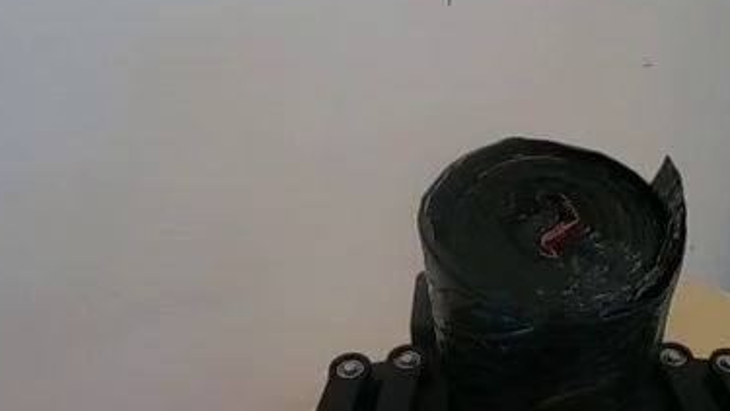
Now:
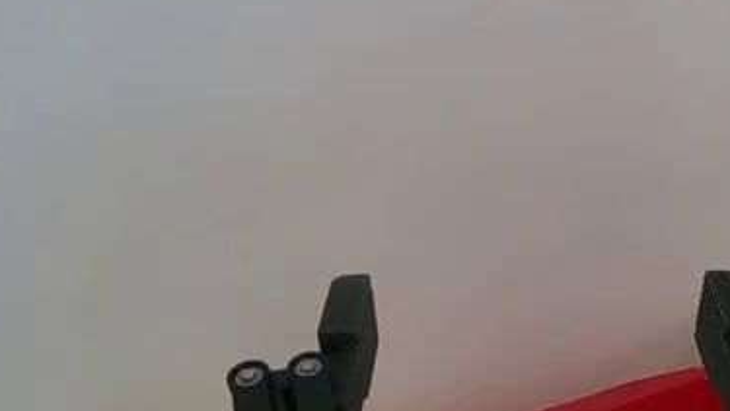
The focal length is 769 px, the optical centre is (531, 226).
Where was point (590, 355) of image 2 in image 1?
out of view
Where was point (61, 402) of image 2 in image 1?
out of view
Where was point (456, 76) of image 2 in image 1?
out of view
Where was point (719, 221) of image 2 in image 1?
[268, 319]
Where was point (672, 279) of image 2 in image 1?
[224, 390]
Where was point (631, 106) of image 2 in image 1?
[112, 209]
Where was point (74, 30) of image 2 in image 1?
out of view
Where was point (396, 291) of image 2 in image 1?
out of view
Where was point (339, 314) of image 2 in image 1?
on the gripper
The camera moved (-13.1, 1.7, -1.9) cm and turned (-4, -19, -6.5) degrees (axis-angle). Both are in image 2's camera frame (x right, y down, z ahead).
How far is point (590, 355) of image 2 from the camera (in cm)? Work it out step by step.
In image 1: out of view, so can't triangulate
Depth by eye: about 53.2 cm
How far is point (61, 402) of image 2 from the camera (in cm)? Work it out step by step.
In image 1: out of view, so can't triangulate
Depth by eye: about 39.8 cm
